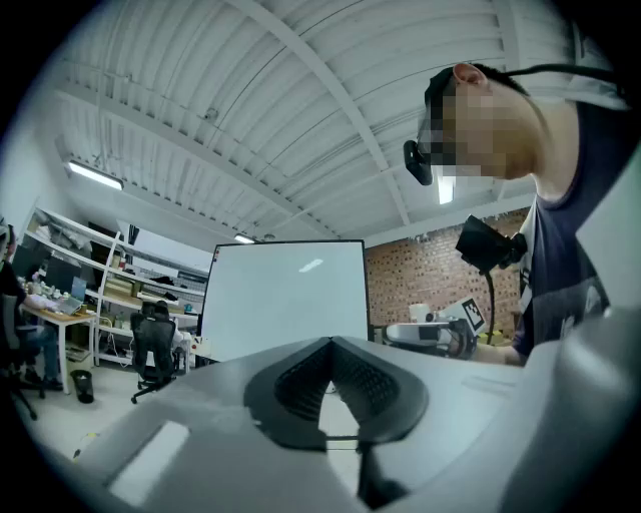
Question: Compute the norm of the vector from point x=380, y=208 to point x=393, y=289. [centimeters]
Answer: about 133.4 centimeters

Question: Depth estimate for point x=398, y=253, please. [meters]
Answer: about 2.393 meters

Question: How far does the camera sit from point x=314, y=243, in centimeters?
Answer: about 101.5 centimeters

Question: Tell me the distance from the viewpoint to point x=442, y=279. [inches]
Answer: about 74.0 inches

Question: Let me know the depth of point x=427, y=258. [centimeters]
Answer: about 209.1 centimeters

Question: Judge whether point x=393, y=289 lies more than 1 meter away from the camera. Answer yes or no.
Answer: yes

